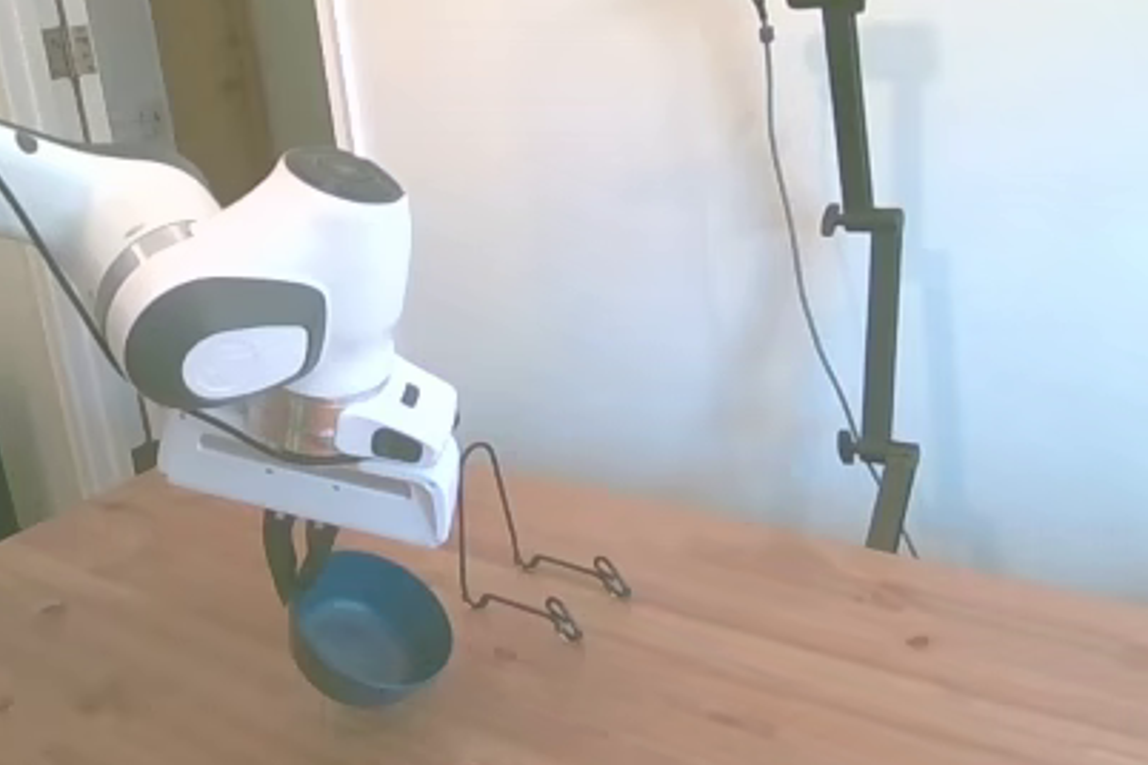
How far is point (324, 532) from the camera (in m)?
0.755
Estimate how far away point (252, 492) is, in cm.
73.9
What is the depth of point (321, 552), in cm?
76.5
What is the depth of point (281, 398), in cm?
66.2
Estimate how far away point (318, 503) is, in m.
0.732
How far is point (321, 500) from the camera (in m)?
0.731
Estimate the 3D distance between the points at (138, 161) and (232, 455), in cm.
19.9
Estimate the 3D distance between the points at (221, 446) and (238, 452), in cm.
1.2
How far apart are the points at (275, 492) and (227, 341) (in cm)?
18.8
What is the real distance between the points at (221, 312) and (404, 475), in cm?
19.2
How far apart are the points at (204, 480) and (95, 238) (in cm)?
20.0
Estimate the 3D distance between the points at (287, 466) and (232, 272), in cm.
18.7
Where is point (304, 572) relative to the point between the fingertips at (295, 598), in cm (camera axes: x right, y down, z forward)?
1.0, -2.6, -3.1
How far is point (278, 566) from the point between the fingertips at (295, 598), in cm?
4.3
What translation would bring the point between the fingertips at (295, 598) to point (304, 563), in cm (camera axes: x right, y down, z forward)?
1.0, -3.3, -3.6
